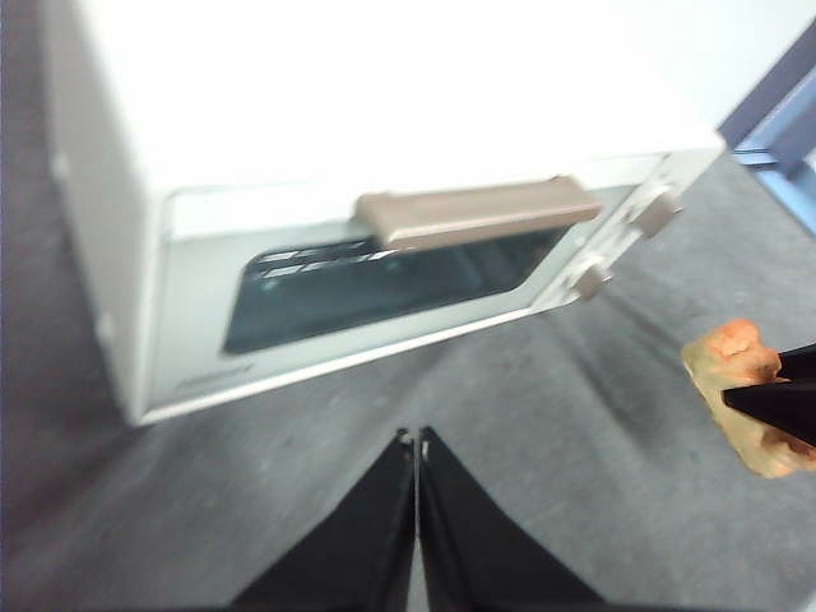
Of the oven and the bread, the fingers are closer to the oven.
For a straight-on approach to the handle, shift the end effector 1.0 inches right and 0.8 inches up.
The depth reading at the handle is 10.2 inches.
